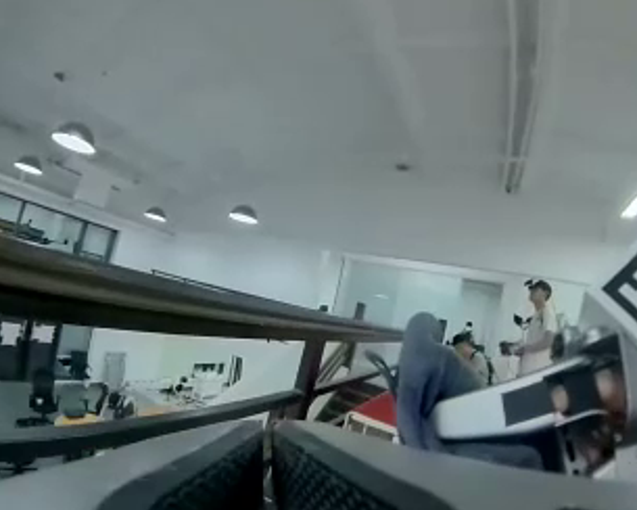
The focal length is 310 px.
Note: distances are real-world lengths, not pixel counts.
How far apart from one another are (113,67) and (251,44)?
6.383 ft

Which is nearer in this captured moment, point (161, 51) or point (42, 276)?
point (42, 276)

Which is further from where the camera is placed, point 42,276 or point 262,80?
point 262,80

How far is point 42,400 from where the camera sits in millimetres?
4489

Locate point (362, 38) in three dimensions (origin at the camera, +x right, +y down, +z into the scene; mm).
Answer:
(508, -2228, 2939)

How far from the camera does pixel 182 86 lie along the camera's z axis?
12.259 ft

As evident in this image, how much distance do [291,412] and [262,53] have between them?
3.658 m

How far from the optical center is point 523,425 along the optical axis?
14.7cm

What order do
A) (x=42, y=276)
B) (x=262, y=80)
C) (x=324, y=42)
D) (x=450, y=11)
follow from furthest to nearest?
(x=262, y=80) → (x=324, y=42) → (x=450, y=11) → (x=42, y=276)

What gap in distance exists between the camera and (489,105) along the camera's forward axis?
349.4cm

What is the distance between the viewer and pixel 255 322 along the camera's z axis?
2.073ft

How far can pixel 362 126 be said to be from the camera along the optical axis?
4.349 meters

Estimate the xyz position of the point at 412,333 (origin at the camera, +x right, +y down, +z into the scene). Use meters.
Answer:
(0.061, 0.049, 0.198)

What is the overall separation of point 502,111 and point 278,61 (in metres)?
2.753

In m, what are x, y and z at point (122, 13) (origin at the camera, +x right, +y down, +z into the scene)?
(-2.008, -2.657, 2.515)

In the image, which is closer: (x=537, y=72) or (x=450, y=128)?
(x=537, y=72)

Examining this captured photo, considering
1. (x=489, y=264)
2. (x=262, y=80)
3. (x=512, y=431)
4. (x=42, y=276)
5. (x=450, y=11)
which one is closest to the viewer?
(x=512, y=431)

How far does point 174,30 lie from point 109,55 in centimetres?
106.4

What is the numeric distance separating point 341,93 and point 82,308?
4.062 m

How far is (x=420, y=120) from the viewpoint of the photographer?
4033mm

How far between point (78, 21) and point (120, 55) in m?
0.668

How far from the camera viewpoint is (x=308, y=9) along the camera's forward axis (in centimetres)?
264.7

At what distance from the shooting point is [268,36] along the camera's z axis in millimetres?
2990
